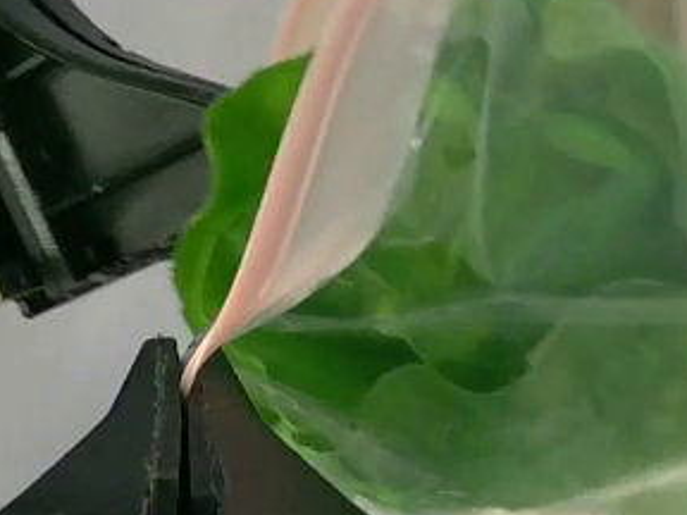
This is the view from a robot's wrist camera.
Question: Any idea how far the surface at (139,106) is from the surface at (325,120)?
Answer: That's roughly 107 mm.

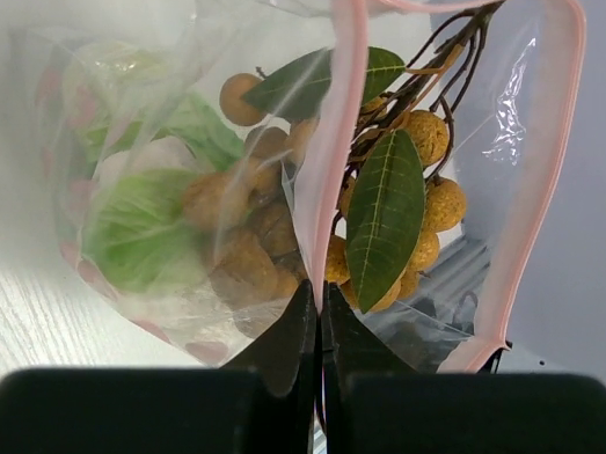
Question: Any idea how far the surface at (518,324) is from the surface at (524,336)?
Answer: That's roughly 24 mm.

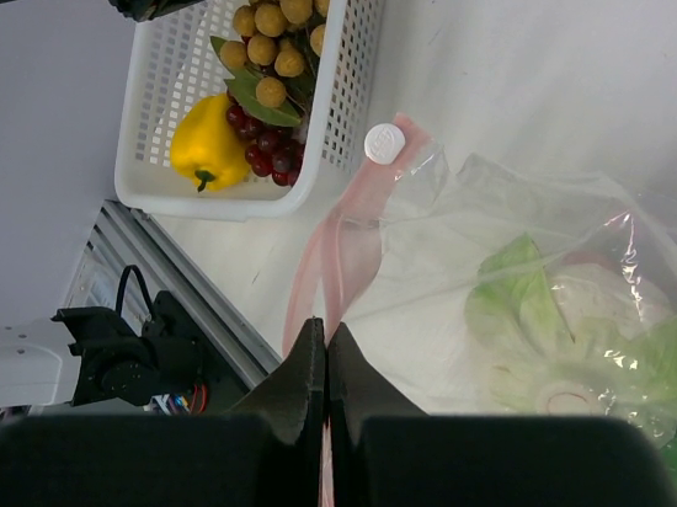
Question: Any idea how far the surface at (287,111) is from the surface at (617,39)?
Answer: That's roughly 243 mm.

